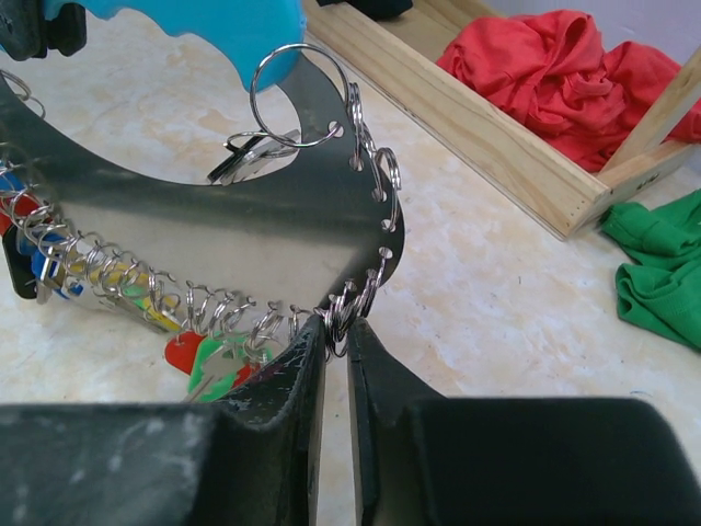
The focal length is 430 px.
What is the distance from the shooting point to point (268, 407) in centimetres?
7.3

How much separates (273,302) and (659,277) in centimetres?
29.2

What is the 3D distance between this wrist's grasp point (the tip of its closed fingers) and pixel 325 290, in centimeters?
1.7

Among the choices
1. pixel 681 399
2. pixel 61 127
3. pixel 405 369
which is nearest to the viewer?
pixel 405 369

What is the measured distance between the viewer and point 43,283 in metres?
0.212

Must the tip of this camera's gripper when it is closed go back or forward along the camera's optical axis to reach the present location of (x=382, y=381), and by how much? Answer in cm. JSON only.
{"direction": "back", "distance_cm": 6.2}

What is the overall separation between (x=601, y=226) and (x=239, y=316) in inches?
12.88

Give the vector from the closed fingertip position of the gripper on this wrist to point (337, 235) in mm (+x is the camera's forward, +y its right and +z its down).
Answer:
(2, -1, -31)

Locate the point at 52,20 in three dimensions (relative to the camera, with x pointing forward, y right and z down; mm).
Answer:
(119, -83, -69)

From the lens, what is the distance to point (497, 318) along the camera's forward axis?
286 millimetres

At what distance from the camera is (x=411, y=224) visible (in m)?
0.330

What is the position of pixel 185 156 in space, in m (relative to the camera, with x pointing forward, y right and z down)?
(0.330, -0.127, -0.085)

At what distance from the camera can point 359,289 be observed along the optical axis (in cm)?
15.6

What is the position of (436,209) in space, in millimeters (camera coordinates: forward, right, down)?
(347, 69, -46)

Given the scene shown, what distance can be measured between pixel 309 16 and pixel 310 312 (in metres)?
0.460

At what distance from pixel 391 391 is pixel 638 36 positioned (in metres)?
0.586

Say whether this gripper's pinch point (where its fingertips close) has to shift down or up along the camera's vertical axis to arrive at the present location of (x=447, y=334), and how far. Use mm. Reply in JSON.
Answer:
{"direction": "down", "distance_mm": 23}

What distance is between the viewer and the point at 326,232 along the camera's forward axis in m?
0.152

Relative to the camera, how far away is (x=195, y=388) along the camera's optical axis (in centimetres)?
21.1

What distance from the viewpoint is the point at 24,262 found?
209 millimetres

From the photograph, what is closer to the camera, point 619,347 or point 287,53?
point 287,53

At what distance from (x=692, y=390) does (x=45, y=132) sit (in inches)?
15.29

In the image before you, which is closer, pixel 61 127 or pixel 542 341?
pixel 542 341

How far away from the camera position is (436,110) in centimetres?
40.5

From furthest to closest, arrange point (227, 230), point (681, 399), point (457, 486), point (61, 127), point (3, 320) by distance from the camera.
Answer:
point (61, 127)
point (681, 399)
point (3, 320)
point (227, 230)
point (457, 486)

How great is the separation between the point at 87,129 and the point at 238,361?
251 millimetres
